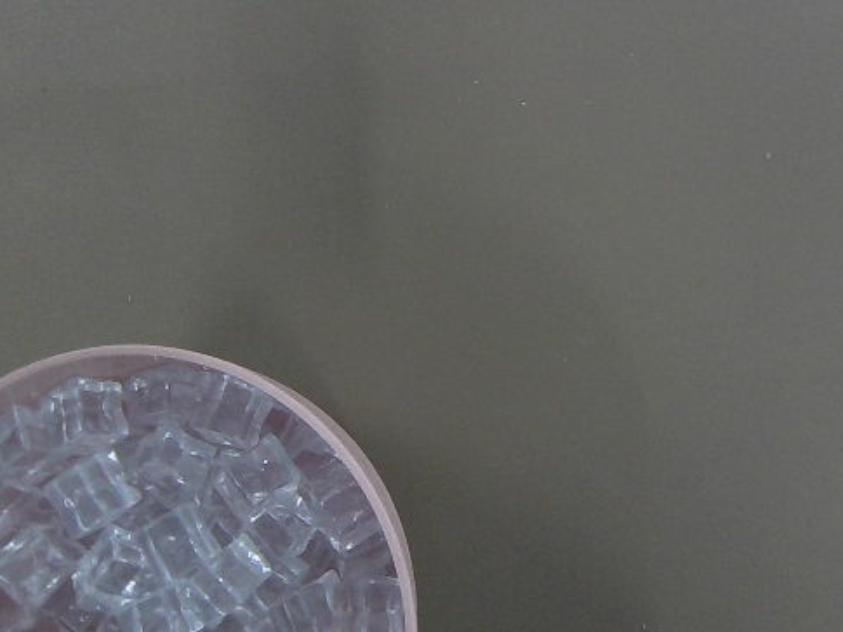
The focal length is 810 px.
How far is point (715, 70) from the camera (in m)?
0.37
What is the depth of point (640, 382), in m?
0.36
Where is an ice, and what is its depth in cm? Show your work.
Location: (91, 493)
Endpoints: (61, 513), (122, 474)
Apparent span = √((122 - 61)² + (513 - 474)²) = 72 px
Physical span ≈ 2.7 cm
Depth = focal length · physical span / apparent span = 810 · 2.7 / 72 = 30.4 cm
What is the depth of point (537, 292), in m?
0.37
